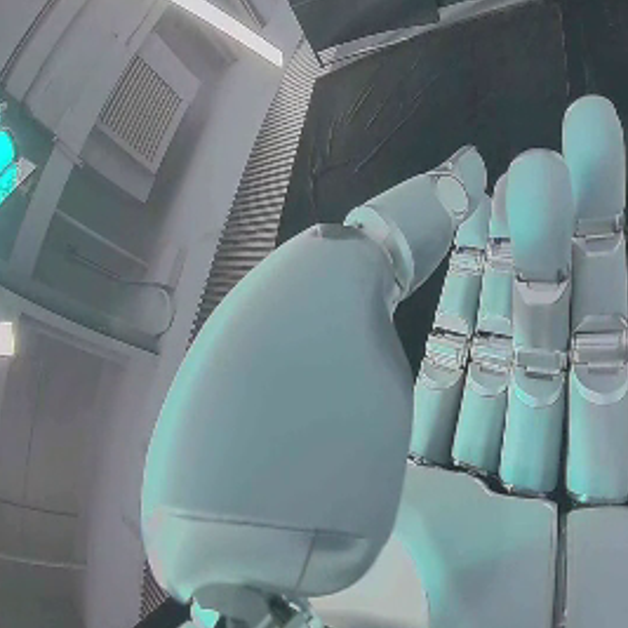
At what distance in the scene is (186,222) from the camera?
1787 mm

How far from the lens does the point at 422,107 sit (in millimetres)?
984

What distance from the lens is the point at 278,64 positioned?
1.807 meters

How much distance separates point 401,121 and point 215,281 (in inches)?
39.92

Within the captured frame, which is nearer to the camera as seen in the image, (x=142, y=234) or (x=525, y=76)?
(x=525, y=76)

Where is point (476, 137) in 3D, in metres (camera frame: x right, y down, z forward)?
(0.476, -0.429, 0.819)

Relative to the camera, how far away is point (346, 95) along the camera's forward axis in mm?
1268

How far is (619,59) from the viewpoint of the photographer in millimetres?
541

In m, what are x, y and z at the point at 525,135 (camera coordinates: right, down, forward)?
(0.589, -0.411, 0.718)

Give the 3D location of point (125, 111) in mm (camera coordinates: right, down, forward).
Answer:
(-1043, -812, 1461)

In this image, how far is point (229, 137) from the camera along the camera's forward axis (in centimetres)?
192.5

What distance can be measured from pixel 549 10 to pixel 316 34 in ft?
3.214

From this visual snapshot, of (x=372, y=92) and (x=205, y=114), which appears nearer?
(x=372, y=92)

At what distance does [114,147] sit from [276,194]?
3.063ft

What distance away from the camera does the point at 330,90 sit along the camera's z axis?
1354 mm

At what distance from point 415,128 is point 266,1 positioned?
2.396 m

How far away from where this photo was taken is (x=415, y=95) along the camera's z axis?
3.339 feet

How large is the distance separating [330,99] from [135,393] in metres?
1.536

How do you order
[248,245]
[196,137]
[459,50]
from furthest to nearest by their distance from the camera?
[196,137], [248,245], [459,50]

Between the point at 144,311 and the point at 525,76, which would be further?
the point at 144,311

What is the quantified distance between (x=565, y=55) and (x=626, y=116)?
0.893 feet

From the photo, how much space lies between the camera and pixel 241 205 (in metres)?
1.567

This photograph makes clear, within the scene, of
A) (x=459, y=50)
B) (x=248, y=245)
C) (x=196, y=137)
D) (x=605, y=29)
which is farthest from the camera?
(x=196, y=137)
